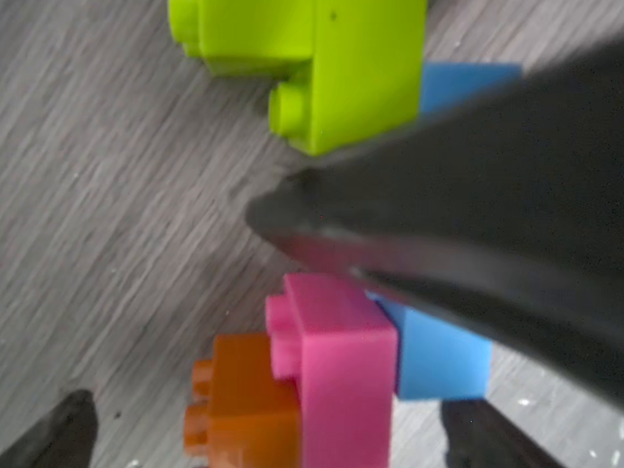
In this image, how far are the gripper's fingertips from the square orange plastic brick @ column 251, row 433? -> 2.6 centimetres
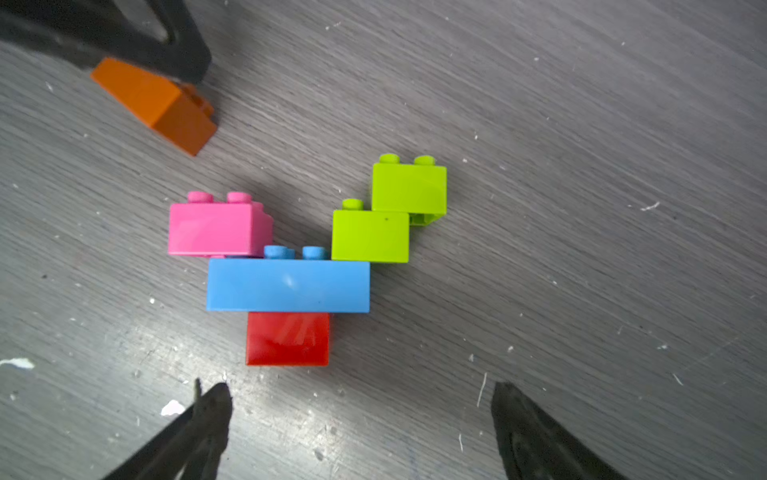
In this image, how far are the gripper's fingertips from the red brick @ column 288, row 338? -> 3.9 centimetres
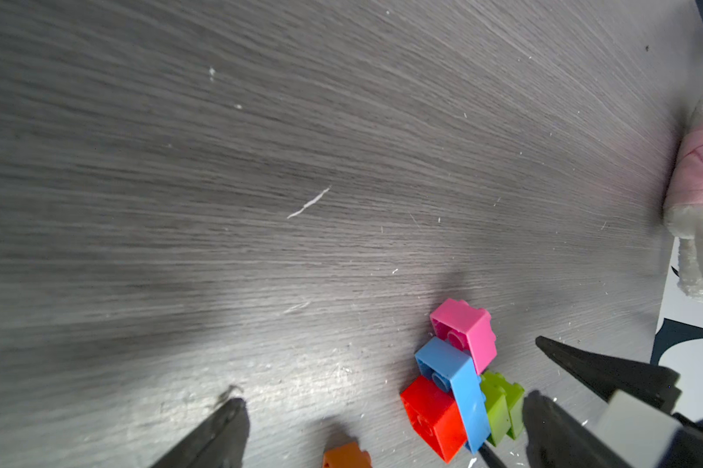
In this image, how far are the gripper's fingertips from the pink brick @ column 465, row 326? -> 8.5 centimetres
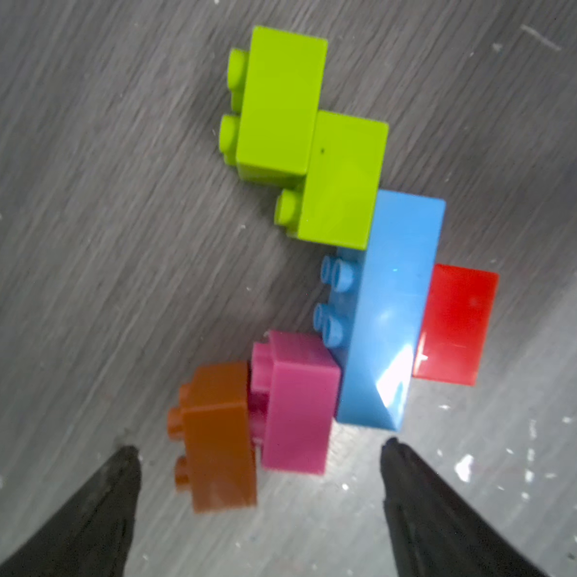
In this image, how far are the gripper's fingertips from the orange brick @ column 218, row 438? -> 1.6 centimetres
